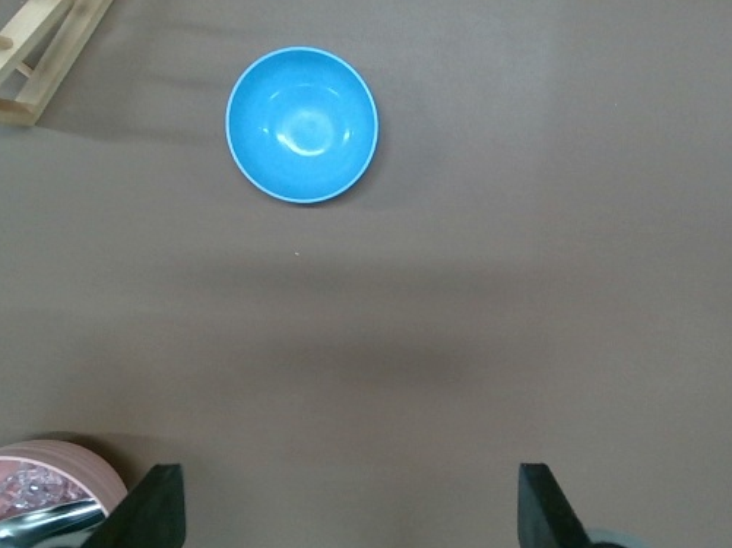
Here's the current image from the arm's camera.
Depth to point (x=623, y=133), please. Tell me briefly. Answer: Roughly 541 millimeters from the viewpoint.
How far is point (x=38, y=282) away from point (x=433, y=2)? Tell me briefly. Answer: Approximately 488 millimeters.
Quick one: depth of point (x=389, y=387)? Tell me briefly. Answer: Point (x=389, y=387) sits about 607 millimeters away.
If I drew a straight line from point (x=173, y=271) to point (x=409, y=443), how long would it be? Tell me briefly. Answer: About 311 millimeters.
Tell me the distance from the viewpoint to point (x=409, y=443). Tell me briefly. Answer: I'd say 620 millimeters.
